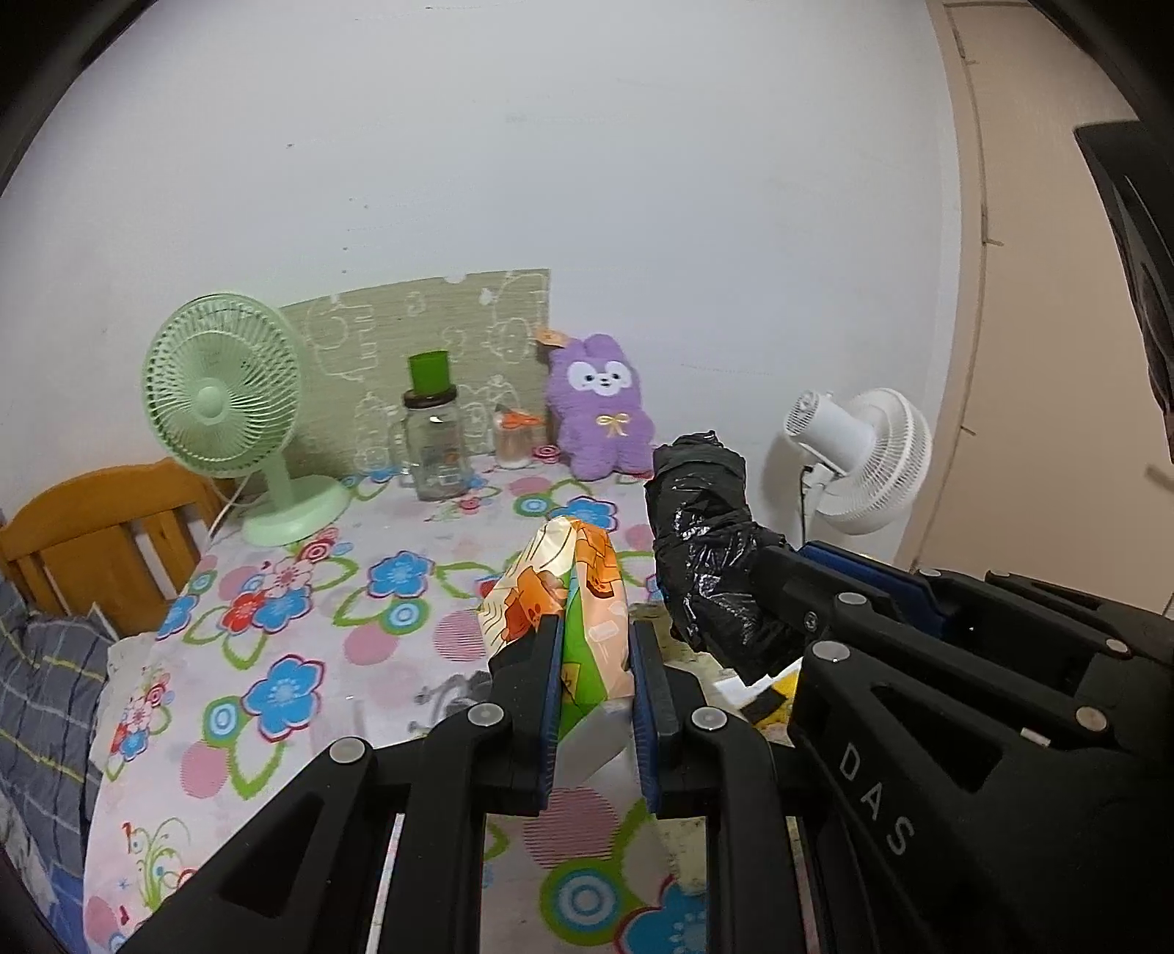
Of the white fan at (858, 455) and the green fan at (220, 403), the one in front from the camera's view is the green fan.
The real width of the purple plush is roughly 5.4 inches.
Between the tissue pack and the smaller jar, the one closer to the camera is the tissue pack.
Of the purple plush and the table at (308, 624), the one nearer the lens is the table.
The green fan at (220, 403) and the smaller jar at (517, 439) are 15.8 inches apart.
